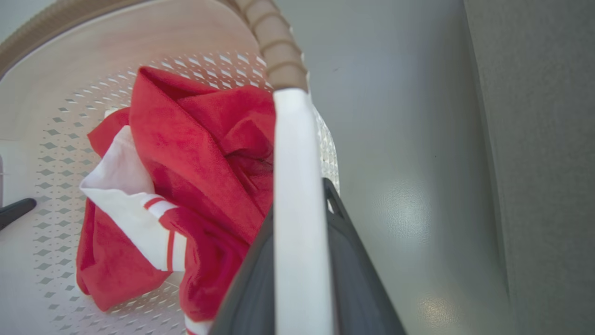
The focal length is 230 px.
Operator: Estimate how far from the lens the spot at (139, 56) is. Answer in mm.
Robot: 165
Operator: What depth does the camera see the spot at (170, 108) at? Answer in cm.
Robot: 15.0
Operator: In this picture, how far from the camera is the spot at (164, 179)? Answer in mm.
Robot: 165
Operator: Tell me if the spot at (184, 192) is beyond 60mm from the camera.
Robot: Yes.
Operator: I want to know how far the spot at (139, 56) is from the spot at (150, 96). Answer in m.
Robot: 0.042
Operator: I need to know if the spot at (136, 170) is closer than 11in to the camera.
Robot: Yes.
